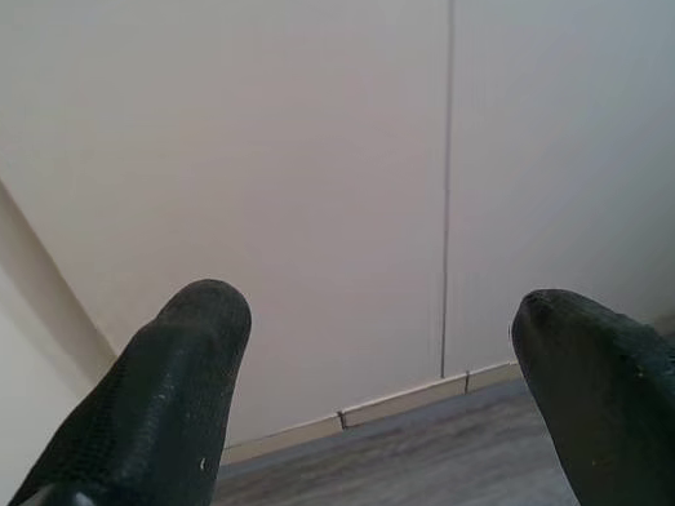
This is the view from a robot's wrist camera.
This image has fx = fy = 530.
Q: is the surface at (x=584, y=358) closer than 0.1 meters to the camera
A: Yes.
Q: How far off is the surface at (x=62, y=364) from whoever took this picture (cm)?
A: About 52.8 centimeters.
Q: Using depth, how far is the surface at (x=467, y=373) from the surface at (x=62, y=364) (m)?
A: About 0.562 meters.
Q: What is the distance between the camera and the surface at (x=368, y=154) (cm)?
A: About 50.3 centimeters.
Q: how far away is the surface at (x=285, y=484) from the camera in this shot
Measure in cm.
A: About 77.1 centimeters.
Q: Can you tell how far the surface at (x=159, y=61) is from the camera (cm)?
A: About 39.6 centimeters.
